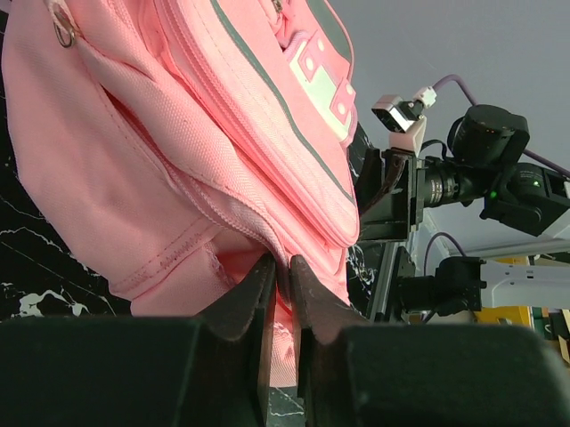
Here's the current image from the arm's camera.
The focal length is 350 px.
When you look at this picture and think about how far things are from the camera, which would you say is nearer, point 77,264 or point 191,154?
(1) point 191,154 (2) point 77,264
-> 1
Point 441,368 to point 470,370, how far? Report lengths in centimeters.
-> 0.3 cm
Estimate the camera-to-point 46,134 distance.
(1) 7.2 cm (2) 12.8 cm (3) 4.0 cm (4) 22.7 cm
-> 2
